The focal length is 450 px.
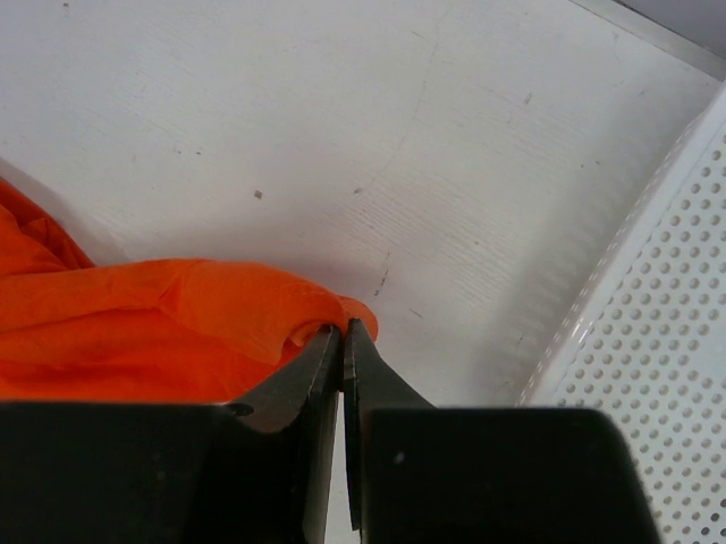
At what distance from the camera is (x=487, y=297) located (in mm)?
313

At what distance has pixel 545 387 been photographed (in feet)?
0.74

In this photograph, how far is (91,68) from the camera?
0.34 m

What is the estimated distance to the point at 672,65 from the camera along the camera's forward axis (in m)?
0.29

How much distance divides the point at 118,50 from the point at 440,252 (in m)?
0.28

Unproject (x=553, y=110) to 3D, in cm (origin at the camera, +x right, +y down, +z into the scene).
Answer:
(12.8, -11.4, 29.8)

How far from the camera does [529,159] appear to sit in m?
0.30

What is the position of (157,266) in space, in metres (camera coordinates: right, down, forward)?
(-0.131, -0.008, 0.281)

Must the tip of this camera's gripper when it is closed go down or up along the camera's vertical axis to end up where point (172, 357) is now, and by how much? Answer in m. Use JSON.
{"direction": "down", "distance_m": 0.037}

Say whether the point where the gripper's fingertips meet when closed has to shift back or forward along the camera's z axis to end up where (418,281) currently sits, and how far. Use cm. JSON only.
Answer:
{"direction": "forward", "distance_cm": 16.9}

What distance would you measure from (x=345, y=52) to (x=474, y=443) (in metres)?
0.33

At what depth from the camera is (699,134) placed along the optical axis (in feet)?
0.69

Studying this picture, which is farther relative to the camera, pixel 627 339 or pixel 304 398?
pixel 627 339

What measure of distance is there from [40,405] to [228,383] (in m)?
0.27

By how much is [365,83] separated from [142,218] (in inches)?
7.74

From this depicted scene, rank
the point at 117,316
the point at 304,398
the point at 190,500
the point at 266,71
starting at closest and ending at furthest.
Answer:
the point at 190,500 → the point at 304,398 → the point at 117,316 → the point at 266,71

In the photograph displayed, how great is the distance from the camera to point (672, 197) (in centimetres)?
21.4

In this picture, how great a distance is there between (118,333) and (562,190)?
31.4 cm

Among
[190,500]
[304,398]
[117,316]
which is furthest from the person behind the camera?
[117,316]

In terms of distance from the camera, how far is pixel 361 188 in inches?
12.51

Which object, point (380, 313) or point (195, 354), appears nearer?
point (195, 354)

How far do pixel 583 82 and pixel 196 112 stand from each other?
0.27 m

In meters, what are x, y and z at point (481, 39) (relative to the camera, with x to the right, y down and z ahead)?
(0.080, -0.163, 0.300)

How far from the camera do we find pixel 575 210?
0.30 m

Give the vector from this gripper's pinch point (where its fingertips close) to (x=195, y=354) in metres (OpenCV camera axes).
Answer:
(-0.105, 0.034, 0.145)

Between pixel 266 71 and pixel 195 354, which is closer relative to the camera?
pixel 195 354

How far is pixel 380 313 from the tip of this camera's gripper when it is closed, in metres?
0.17
